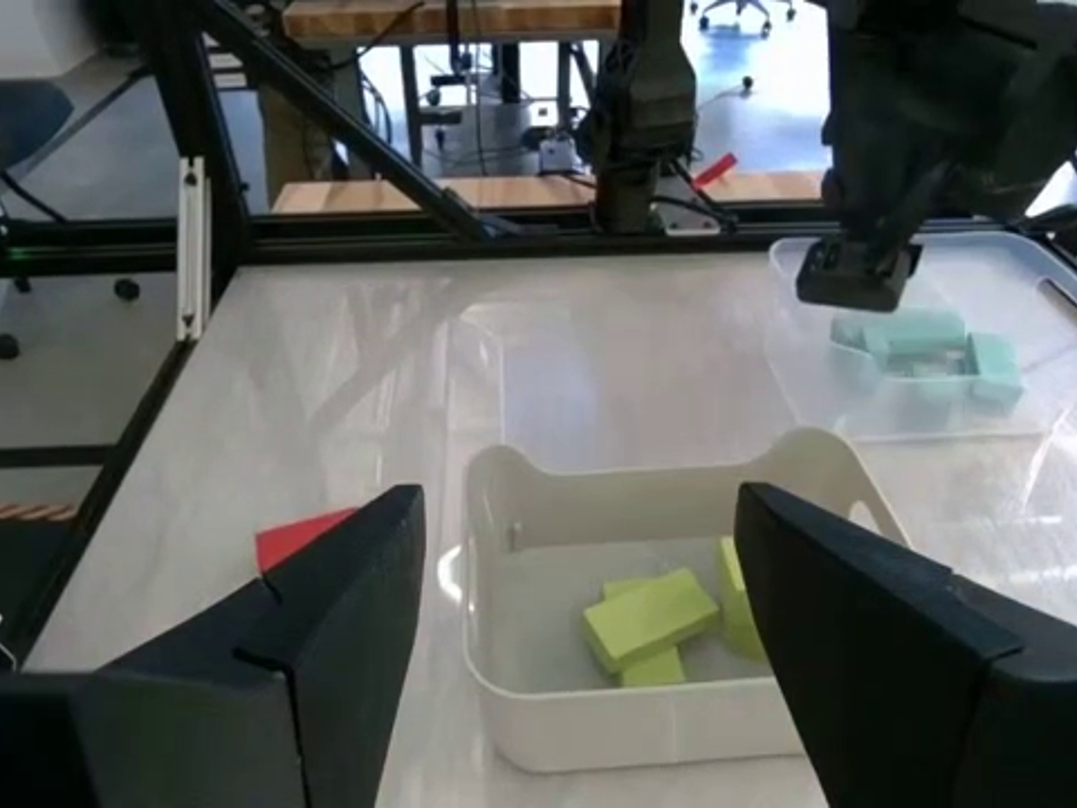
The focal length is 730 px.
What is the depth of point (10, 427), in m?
1.765
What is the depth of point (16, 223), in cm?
66.9
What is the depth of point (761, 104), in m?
3.291
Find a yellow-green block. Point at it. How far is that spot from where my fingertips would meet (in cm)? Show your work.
Where the fingertips would meet: at (599, 521), depth ~ 10.9 cm
Yellow-green block: at (660, 613), depth ~ 34.7 cm
Forward = object depth - fingertip depth = 34.7 - 10.9 = 23.8 cm
Right of the fingertips ~ 5.3 cm
Down from the fingertips ~ 8.5 cm
Distance = sqrt(forward**2 + right**2 + down**2) = sqrt(23.8**2 + 5.3**2 + 8.5**2) = 25.8 cm
